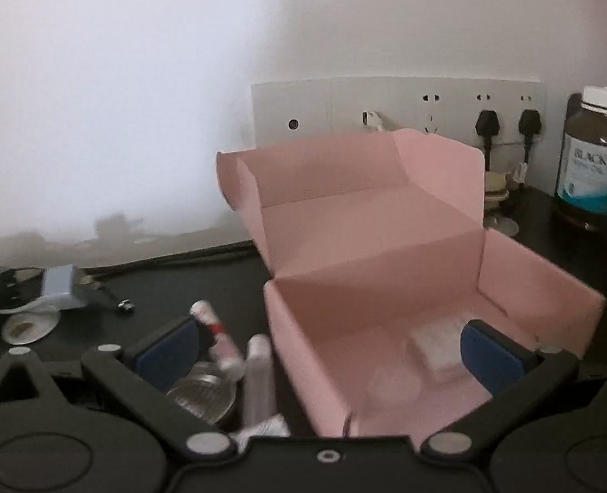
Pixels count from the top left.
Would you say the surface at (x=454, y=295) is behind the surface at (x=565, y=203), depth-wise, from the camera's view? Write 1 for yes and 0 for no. 0
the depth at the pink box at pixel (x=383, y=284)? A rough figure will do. 28 centimeters
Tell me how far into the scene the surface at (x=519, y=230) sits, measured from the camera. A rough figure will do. 42 centimeters
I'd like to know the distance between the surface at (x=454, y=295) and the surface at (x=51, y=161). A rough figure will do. 39 centimeters
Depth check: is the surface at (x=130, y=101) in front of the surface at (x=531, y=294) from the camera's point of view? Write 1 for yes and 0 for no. 0
